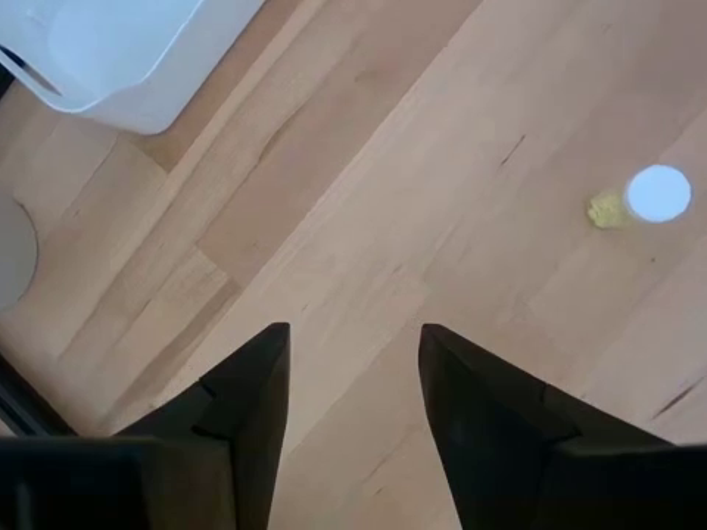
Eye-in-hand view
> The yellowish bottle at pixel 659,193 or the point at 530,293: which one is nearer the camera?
the yellowish bottle at pixel 659,193
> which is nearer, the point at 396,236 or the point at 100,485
the point at 100,485
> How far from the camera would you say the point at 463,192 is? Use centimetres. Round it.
roughly 31 cm
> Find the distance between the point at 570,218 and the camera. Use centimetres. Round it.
roughly 30 cm
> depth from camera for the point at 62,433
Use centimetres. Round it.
roughly 32 cm
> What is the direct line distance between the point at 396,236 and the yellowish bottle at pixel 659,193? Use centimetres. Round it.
roughly 14 cm
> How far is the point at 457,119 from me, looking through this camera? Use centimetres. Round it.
roughly 31 cm
